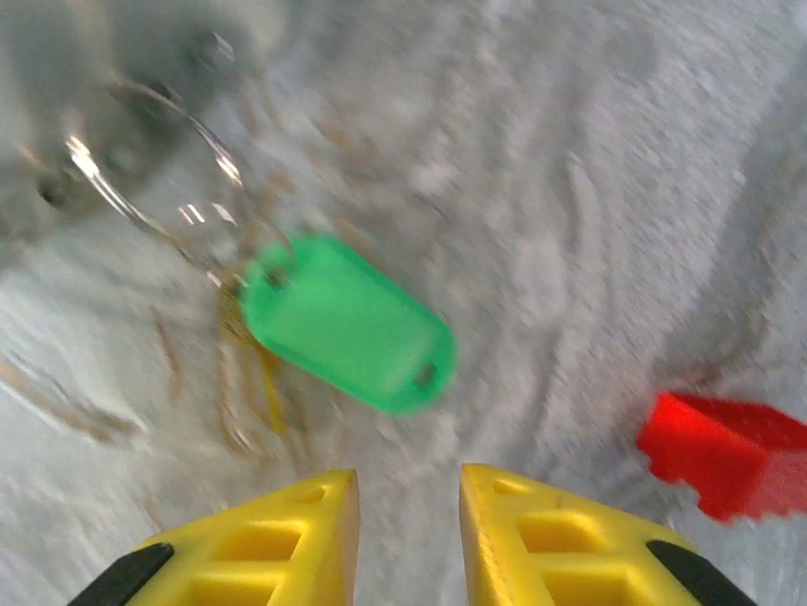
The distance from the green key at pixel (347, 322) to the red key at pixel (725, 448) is 10.7 cm.
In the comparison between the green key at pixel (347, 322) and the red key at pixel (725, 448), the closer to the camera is the green key.
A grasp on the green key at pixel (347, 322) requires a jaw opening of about 2.2 cm.
